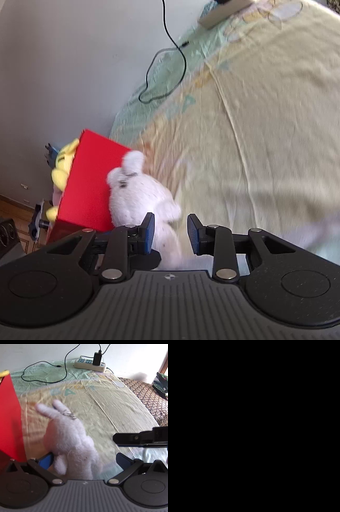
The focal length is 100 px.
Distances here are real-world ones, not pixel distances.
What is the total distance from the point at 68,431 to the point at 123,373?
0.857 metres

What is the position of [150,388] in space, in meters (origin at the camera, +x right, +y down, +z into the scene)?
(0.642, -0.388, 0.718)

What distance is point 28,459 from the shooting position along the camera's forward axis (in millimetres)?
167

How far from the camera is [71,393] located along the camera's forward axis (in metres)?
0.294

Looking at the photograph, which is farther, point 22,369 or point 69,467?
point 22,369

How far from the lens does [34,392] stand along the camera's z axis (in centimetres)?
27.9

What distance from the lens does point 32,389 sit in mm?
290

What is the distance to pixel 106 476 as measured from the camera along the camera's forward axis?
0.167m

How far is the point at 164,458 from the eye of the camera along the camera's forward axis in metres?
0.199

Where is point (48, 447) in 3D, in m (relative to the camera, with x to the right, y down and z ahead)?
(-0.050, 0.028, 0.127)

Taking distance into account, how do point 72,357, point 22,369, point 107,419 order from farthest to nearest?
point 72,357
point 22,369
point 107,419

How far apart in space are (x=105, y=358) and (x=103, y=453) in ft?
2.229

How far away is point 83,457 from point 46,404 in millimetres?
204

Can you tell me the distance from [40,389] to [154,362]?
112.3 cm

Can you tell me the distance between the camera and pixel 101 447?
0.665 feet

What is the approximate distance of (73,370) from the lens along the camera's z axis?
1.307 feet

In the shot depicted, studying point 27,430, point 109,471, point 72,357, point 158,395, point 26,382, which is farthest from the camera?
point 158,395

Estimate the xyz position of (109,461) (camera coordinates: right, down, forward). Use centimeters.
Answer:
(5.3, 6.9, 18.6)

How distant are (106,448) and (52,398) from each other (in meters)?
0.212

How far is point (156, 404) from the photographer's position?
1.914 feet

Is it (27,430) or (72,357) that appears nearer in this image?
(27,430)

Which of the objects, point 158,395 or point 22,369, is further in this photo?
point 158,395

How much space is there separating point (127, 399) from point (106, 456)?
23.5 centimetres
